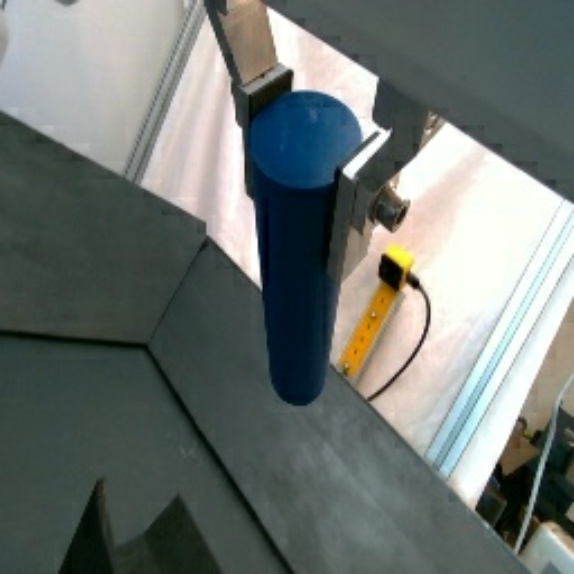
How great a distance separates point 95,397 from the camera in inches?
16.98

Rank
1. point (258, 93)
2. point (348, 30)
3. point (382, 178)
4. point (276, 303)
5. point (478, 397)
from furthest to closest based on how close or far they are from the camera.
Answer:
1. point (478, 397)
2. point (276, 303)
3. point (258, 93)
4. point (382, 178)
5. point (348, 30)

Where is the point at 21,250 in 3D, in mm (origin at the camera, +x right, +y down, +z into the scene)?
(-323, -37, 433)

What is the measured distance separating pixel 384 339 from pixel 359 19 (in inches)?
22.79

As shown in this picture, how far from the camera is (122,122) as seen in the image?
38.01 inches

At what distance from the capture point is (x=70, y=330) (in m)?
0.474

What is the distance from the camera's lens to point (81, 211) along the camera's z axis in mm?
505

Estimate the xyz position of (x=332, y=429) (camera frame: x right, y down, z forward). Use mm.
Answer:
(75, 149, 497)

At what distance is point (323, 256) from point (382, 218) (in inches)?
1.18

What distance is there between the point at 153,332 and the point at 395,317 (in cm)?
41.8

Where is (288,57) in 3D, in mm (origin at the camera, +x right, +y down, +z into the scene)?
(19, -420, 840)

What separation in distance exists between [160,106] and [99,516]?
91.5 centimetres

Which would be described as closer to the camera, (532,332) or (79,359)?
(79,359)

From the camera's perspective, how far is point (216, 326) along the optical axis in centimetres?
59.6

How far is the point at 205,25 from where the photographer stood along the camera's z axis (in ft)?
3.173

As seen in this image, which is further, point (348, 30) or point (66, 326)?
point (66, 326)

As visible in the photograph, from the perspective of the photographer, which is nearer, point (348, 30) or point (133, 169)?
point (348, 30)

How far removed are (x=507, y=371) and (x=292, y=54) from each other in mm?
678

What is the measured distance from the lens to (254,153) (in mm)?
121

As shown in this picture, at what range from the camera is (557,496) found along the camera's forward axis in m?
3.586

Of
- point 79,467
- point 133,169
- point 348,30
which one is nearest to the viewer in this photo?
point 348,30

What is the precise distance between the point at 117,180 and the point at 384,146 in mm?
558

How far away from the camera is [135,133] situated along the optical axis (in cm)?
100.1
